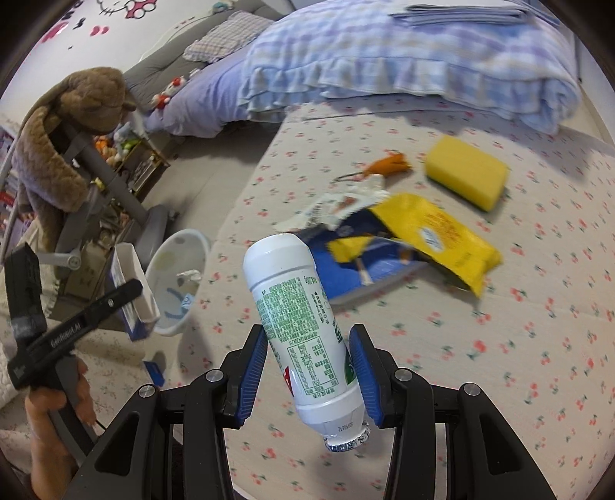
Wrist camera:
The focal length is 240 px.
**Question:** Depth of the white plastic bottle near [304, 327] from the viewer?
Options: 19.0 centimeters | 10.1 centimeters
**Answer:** 10.1 centimeters

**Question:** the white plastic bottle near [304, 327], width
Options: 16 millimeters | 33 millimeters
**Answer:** 33 millimeters

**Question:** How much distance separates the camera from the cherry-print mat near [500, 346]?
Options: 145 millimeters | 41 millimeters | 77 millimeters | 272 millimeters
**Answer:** 145 millimeters

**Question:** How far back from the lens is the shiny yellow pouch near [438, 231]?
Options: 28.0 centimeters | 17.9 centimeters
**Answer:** 17.9 centimeters

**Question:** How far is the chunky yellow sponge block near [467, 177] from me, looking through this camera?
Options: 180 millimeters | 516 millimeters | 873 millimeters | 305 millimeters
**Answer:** 180 millimeters

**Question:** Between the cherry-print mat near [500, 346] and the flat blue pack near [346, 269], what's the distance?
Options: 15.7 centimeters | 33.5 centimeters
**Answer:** 15.7 centimeters

